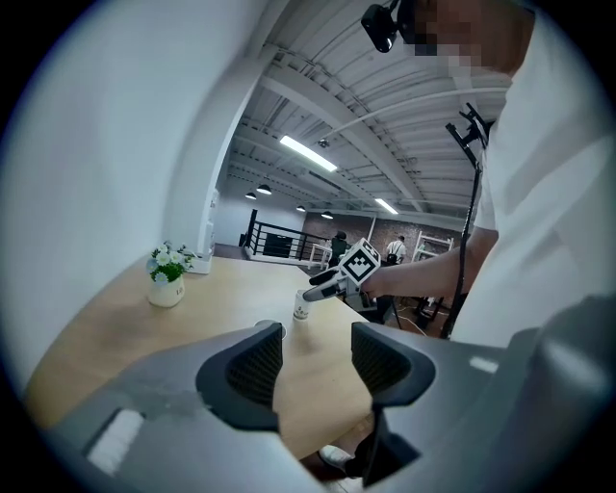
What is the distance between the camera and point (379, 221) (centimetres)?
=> 452.4 cm.
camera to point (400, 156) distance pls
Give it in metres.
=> 2.133 m.
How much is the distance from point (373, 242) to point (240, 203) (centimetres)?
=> 463.4 cm.
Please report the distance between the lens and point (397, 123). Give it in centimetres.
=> 149.1 cm.
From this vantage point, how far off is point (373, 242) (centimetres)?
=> 457.5 cm.
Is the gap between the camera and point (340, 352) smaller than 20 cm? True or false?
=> False.
